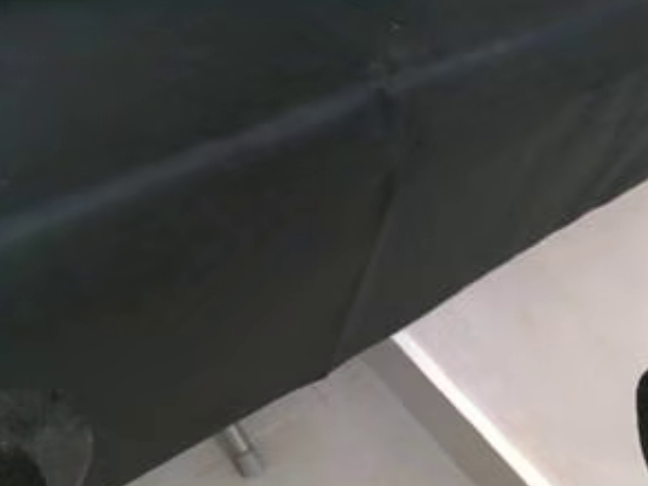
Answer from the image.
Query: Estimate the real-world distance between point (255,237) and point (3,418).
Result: 15 cm
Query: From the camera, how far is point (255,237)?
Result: 23 cm
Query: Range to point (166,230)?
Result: 21 cm
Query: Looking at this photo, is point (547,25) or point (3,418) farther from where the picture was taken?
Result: point (547,25)
